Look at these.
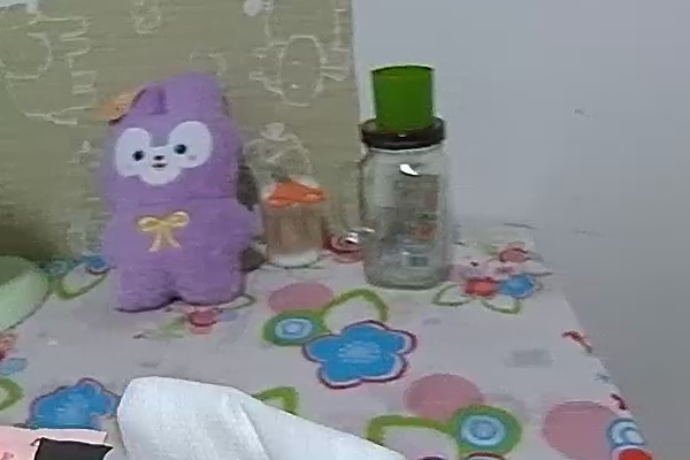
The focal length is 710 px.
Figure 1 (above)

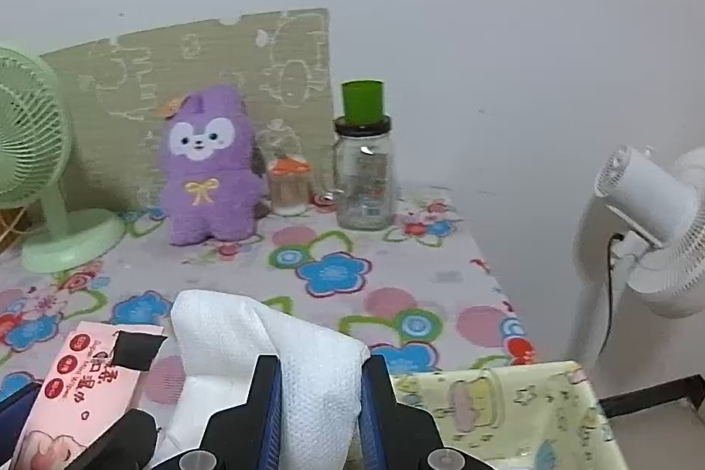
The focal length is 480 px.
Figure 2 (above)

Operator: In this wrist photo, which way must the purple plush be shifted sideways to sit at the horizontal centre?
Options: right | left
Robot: right
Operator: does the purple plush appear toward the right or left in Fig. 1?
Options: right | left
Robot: left
